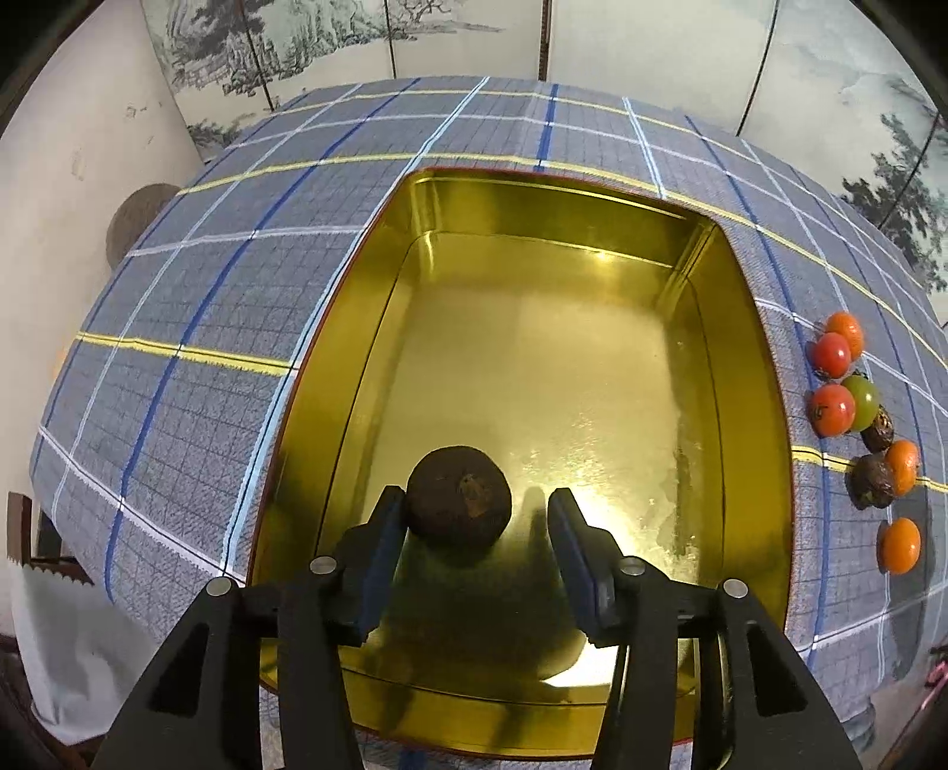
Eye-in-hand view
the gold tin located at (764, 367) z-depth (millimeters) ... 116
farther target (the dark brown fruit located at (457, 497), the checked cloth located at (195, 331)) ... checked cloth
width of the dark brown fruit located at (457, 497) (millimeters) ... 36
